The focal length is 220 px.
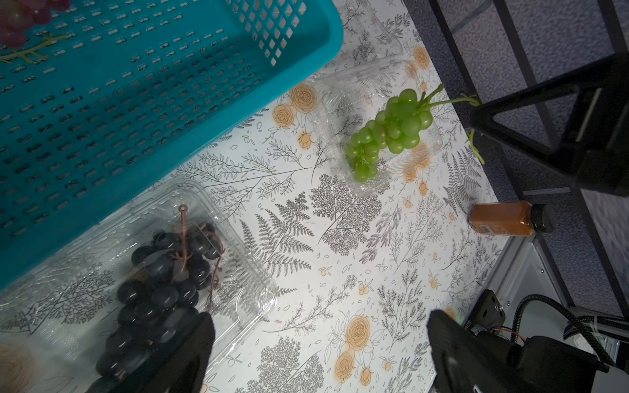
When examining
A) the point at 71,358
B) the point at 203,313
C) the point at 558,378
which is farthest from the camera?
the point at 558,378

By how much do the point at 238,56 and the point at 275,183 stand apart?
146mm

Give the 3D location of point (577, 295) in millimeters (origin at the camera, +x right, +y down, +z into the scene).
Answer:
(623, 226, 529)

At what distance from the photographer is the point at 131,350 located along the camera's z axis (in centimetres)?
16.9

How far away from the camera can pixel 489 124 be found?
0.183 metres

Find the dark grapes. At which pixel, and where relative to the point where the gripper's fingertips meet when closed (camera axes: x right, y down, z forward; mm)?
(163, 272), offset (-126, 9, 85)

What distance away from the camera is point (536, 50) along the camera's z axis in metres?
0.356

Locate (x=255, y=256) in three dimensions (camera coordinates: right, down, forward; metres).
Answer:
(-0.071, 0.065, 0.251)

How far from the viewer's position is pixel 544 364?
292 millimetres

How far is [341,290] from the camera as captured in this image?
29.3 cm

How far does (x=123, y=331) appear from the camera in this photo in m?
0.174

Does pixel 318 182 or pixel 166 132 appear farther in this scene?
pixel 318 182

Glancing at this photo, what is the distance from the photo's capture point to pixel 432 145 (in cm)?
39.5

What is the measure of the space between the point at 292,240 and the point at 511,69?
47.2cm

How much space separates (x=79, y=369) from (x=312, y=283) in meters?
0.216

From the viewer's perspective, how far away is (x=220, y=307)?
0.231 meters

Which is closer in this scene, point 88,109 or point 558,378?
point 88,109

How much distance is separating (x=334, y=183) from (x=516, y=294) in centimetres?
47.2
